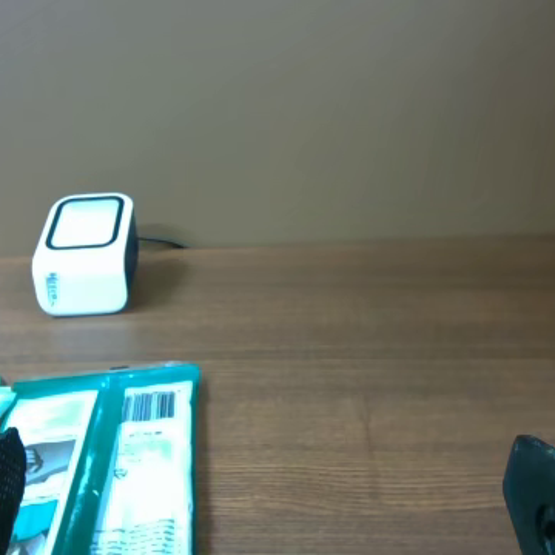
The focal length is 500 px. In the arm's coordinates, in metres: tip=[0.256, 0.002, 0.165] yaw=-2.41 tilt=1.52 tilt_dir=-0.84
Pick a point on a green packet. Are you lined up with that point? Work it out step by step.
Green packet: pixel (104, 423)
Spot straight below the gripper: below the picture
Offset right in the picture ~ -0.115 m
Offset up in the picture ~ 0.181 m
Picture right, in the arm's axes = (cos(yaw), sin(yaw)) = (cos(-2.41), sin(-2.41)) = (-0.744, -0.668)
Picture up, in the arm's axes = (-sin(yaw), cos(yaw)) = (0.668, -0.744)
Move = offset right * picture right + offset up * picture up = -0.115 * (-0.744, -0.668) + 0.181 * (0.668, -0.744) = (0.206, -0.058) m
Target = tip + move = (0.256, 0.002) + (0.206, -0.058) = (0.462, -0.056) m
Length of the move = sqrt(0.206**2 + (-0.058)**2) = 0.214 m
Lined up (within 0.02 m)? 0.214 >= 0.02, so no
